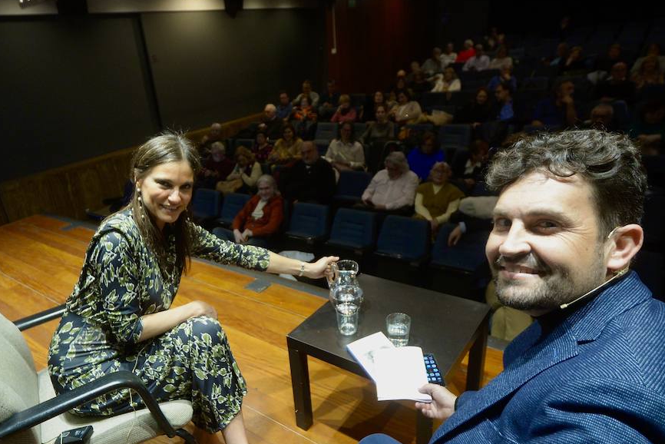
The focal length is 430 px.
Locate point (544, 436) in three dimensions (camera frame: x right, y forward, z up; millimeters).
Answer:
(285, 632, -298)

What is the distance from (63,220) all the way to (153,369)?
3.92 meters

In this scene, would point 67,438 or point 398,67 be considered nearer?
point 67,438

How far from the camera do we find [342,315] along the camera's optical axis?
5.24 feet

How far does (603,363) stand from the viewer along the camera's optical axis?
64cm

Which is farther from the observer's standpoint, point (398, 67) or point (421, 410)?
point (398, 67)

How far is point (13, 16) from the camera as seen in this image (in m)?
5.64

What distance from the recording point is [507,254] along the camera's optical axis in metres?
0.84

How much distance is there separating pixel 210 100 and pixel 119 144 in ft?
7.62

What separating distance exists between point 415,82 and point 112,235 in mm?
9097

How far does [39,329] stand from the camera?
7.87ft

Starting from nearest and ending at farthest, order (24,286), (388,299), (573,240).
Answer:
(573,240)
(388,299)
(24,286)

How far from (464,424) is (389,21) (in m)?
13.4

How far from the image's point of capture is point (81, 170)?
6.47 meters

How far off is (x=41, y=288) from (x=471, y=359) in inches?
116

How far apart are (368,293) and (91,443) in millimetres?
1156

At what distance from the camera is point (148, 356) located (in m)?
1.26

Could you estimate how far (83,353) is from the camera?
1204 mm

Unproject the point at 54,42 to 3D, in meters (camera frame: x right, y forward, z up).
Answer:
(-4.24, 6.14, 2.72)

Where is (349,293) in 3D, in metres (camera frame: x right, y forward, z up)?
(0.05, 1.69, -0.28)

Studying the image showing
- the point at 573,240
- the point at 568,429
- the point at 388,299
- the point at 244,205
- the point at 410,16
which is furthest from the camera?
the point at 410,16

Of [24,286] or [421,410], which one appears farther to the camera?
[24,286]

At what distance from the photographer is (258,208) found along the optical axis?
152 inches
